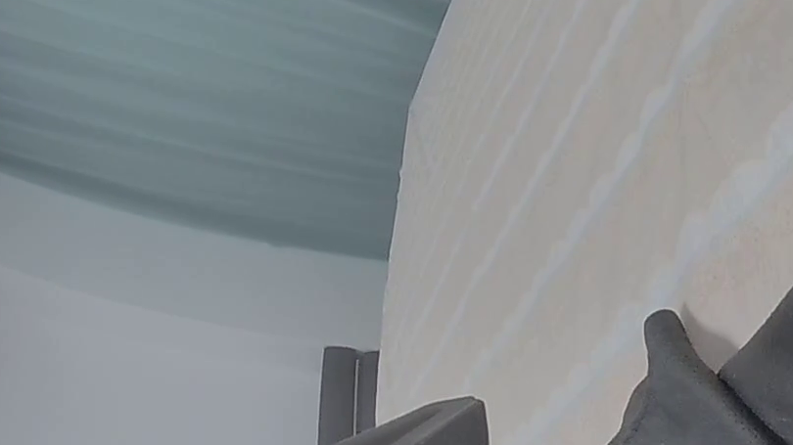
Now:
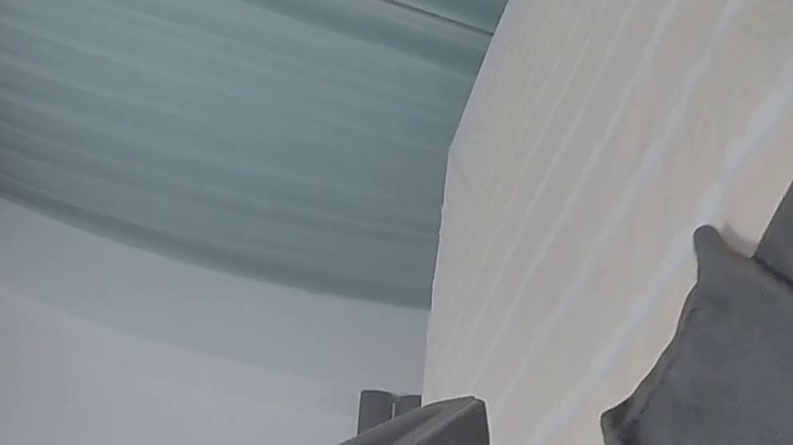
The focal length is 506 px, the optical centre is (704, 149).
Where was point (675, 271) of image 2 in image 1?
[621, 351]
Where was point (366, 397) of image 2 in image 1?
[330, 354]
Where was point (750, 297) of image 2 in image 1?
[708, 427]
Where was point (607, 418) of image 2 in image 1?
out of view
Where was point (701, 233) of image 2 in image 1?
[657, 319]
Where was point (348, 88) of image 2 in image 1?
[308, 40]
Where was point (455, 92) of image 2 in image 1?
[420, 45]
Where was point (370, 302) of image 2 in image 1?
[335, 257]
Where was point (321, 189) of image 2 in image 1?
[282, 143]
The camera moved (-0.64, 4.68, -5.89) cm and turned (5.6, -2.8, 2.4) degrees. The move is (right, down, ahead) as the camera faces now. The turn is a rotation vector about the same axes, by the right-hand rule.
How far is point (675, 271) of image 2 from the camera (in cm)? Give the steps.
In image 1: (621, 351)
Lens distortion: too large to triangulate
Estimated depth ≈ 26.5 cm
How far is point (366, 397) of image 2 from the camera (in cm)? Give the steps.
In image 1: (330, 354)
Lens distortion: too large to triangulate
Estimated depth ≈ 188.0 cm
